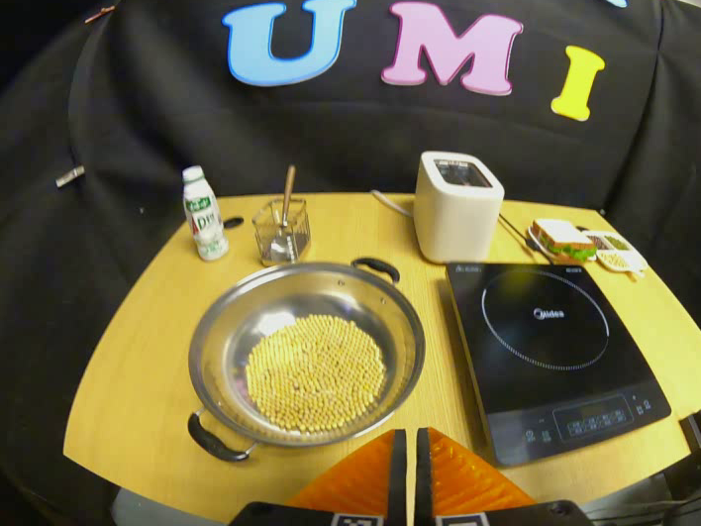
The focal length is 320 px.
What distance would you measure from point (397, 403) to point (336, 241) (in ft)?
1.41

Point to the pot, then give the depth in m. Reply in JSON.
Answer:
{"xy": [307, 350], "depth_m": 0.413}

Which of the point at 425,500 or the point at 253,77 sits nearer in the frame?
the point at 425,500

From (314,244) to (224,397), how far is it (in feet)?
1.30

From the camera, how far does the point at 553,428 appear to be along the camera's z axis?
0.24 metres

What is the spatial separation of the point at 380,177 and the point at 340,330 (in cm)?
62.4

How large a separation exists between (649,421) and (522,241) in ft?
1.63

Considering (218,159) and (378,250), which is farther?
(218,159)

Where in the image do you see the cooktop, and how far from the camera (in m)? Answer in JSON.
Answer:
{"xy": [554, 345], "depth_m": 0.328}

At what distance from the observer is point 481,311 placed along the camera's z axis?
0.40 meters

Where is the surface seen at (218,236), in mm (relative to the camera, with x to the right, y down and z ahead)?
(-261, -62, 590)

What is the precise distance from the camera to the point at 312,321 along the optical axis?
0.45 metres

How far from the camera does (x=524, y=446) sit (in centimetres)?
23.1

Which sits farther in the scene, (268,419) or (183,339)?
(183,339)

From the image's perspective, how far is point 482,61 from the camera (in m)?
0.64

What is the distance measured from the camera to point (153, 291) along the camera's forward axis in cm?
52.6

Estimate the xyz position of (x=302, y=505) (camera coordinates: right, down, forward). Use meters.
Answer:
(-0.021, 0.085, 0.072)

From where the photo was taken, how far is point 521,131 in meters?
0.78

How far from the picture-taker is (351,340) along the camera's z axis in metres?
0.42
